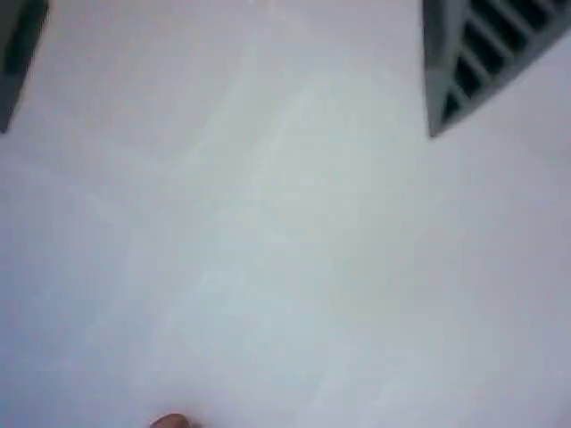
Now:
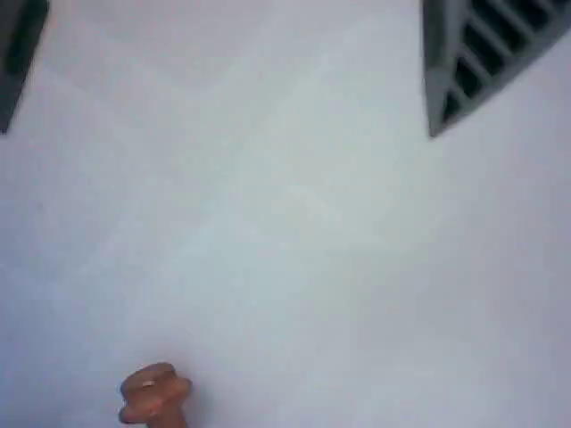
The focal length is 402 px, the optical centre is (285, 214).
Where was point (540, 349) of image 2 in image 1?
[552, 290]
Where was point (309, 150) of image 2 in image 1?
[306, 140]
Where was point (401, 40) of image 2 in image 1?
[376, 28]
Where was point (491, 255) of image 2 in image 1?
[490, 209]
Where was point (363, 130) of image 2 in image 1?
[353, 114]
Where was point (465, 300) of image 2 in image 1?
[471, 254]
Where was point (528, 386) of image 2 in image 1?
[546, 328]
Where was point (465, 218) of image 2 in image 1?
[460, 178]
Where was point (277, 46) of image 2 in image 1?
[264, 53]
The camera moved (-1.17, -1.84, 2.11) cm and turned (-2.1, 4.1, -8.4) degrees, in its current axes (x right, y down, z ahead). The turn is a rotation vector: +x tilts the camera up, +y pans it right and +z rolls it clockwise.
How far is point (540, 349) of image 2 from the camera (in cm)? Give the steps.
In image 1: (552, 290)
Lens distortion: small
Without the rotation = (552, 290) rotated by (2.1, -4.1, 8.4) degrees = (499, 306)
Parallax in y = 306 - 349 = -43 px
Pixels from centre = 306 - 214 = 92 px
Depth = (focal length * move down - pixels from centre * move ahead) / parallax = (402 * (-1.84) - 92 * 2.11) / (-43) = (-739.68 - 194.12) / (-43) = -933.8 / (-43) = 21.7 cm
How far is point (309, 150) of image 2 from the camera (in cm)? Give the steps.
In image 1: (306, 140)
Lens distortion: small
Without the rotation = (306, 140) rotated by (2.1, -4.1, 8.4) degrees = (289, 127)
Parallax in y = 127 - 150 = -23 px
Pixels from centre = 127 - 214 = -87 px
Depth = (focal length * move down - pixels from centre * move ahead) / parallax = (402 * (-1.84) - (-87) * 2.11) / (-23) = (-739.68 - (-183.57)) / (-23) = -556.11 / (-23) = 24.2 cm
